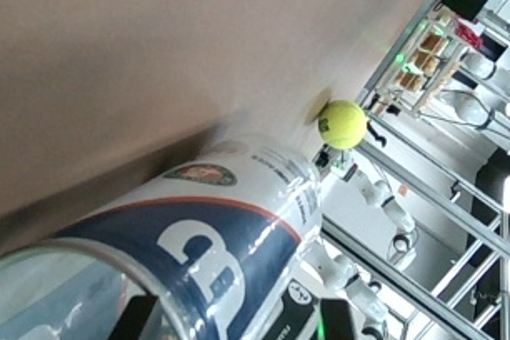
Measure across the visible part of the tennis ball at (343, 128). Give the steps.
True size ≈ 6.6 cm
Edges: (343, 100), (343, 149)
Size in pixels = 149 − 100 = 49 px
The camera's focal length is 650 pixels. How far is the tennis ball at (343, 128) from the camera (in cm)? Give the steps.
Distance from the camera = focal length × true size ÷ size in pixels = 650 × 6.6 ÷ 49 = 87.6 cm
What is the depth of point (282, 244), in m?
0.223
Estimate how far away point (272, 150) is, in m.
0.272
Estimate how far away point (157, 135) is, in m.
0.240
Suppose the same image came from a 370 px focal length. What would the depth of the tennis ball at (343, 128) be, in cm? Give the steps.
Distance from the camera = focal length × true size ÷ size in pixels = 370 × 6.6 ÷ 49 = 49.8 cm
